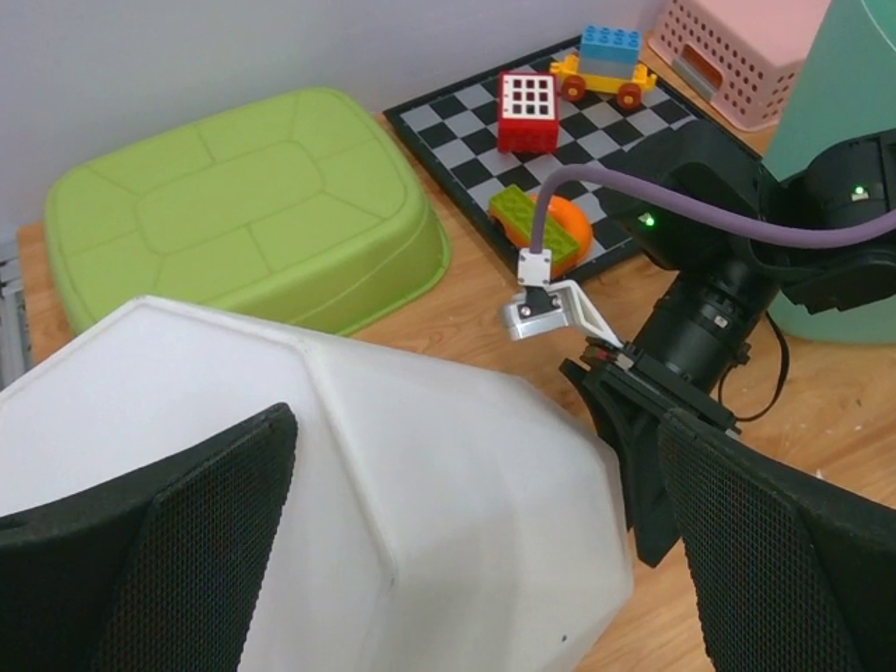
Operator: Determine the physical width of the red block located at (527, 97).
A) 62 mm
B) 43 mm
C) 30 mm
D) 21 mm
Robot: A) 62 mm
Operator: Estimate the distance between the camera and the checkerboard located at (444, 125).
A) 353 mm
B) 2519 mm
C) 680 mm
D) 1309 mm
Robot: C) 680 mm
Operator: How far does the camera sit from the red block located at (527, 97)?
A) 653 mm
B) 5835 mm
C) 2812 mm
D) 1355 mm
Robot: A) 653 mm
